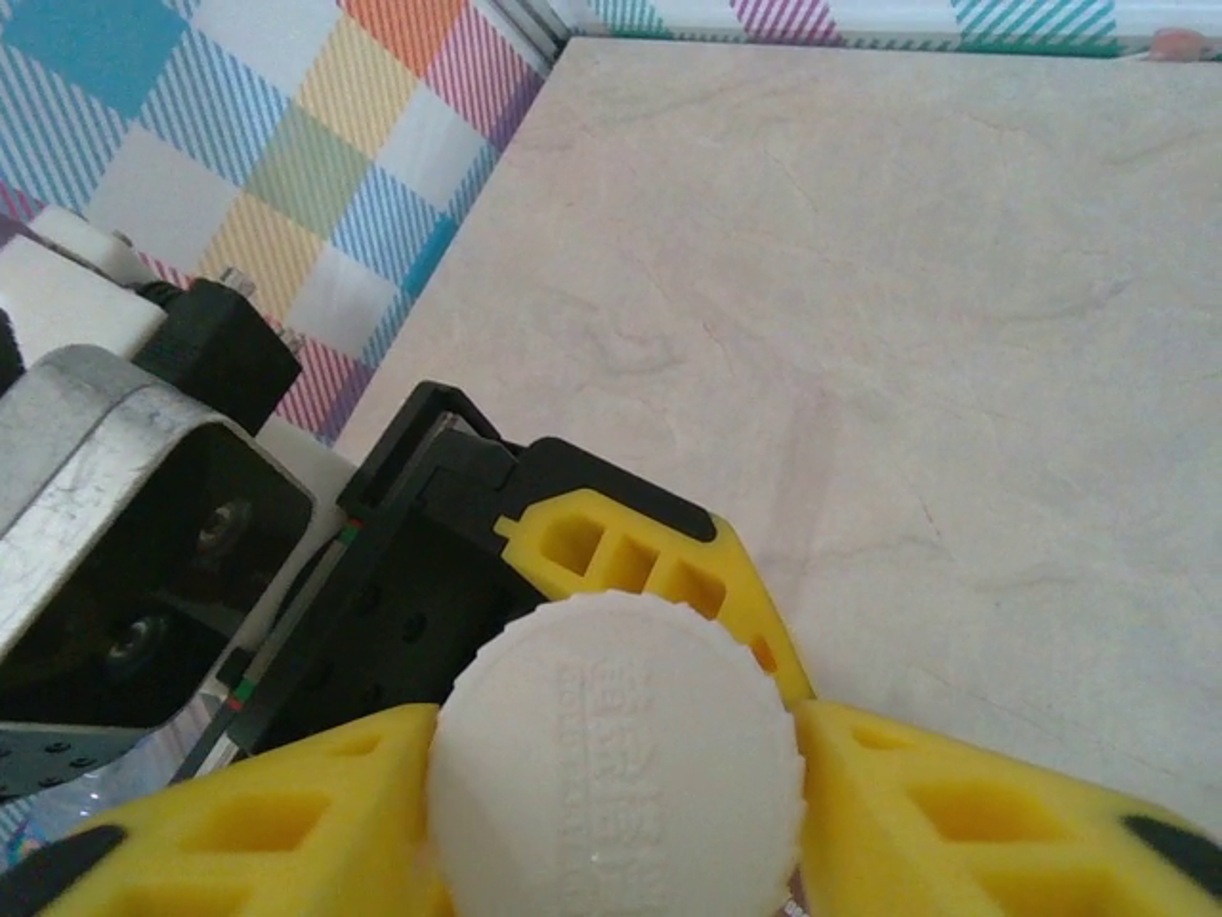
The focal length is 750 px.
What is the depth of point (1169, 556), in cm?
30.6
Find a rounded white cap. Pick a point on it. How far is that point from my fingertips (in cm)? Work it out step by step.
Where the fingertips would meet: at (614, 744), depth ≈ 9.3 cm
Rounded white cap: at (617, 763), depth ≈ 7.8 cm
Forward = object depth - fingertip depth = 7.8 - 9.3 = -1.5 cm
Right of the fingertips ≈ 0.0 cm
Down from the fingertips ≈ -0.4 cm
Distance = √(forward² + right² + down²) = √((-1.5)² + 0.0² + (-0.4)²) = 1.6 cm
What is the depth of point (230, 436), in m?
0.09
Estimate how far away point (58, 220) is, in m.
0.11
